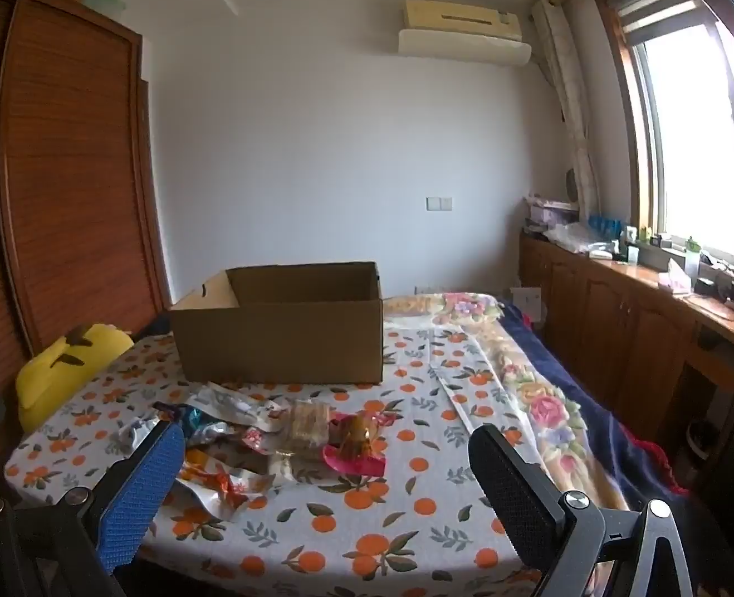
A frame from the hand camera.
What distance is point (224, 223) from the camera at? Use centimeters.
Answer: Around 217.5 cm.
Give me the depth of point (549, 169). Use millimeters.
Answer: Around 2090 mm.
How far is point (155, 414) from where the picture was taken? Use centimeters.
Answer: That's 36.7 cm.
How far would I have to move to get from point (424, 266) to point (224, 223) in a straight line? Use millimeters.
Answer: Looks like 1396 mm.
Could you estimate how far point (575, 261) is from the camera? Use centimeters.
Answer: Maybe 157.6 cm.
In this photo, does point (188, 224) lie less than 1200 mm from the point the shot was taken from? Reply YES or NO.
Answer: NO
